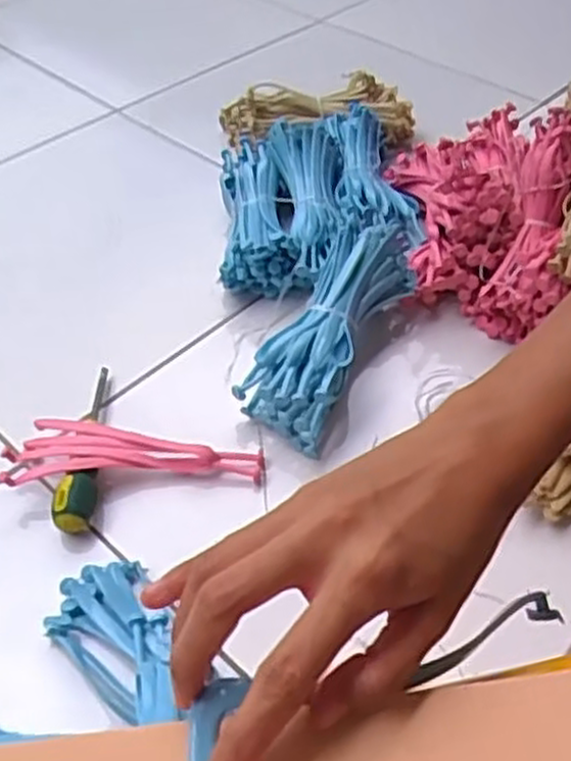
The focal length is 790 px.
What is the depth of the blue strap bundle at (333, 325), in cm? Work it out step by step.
Opposite edges: (393, 222), (274, 432)
True size ≈ 21.1 cm
Apparent size = √((393 − 274)² + (432 − 222)²) = 241 px
Depth = focal length × true size ÷ apparent size = 790 × 21.1 ÷ 241 = 69.2 cm
